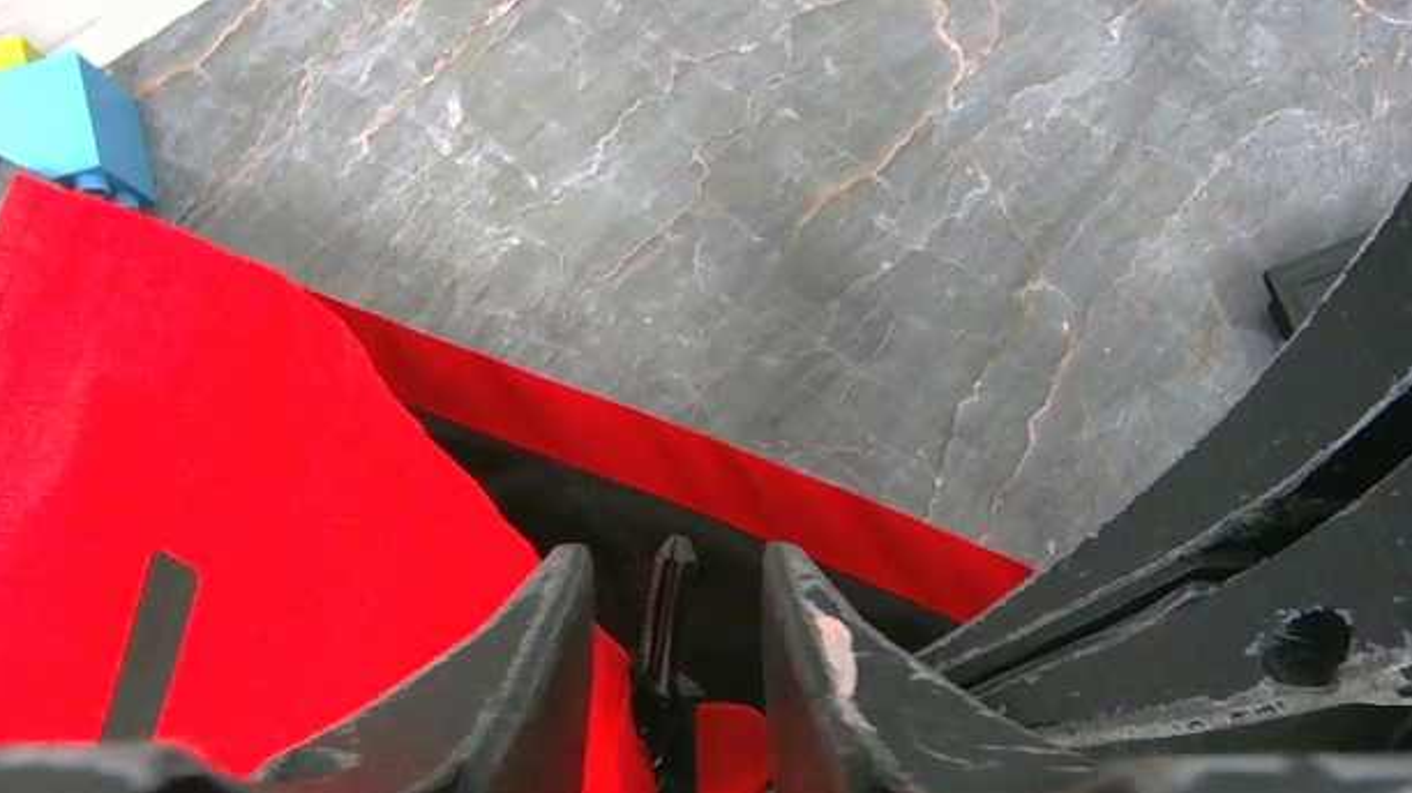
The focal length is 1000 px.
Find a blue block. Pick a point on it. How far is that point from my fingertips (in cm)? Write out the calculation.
Where the fingertips would meet: at (676, 568), depth ≈ 14.9 cm
Blue block: at (44, 111), depth ≈ 29.7 cm
Ahead = object depth - fingertip depth = 29.7 - 14.9 = 14.8 cm
Right of the fingertips ≈ -19.2 cm
Down from the fingertips ≈ -11.8 cm
Straight-line distance = √(ahead² + right² + down²) = √(14.8² + (-19.2)² + (-11.8)²) = 27.0 cm
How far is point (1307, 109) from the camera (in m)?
0.317
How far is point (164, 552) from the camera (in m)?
0.278
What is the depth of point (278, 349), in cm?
26.2
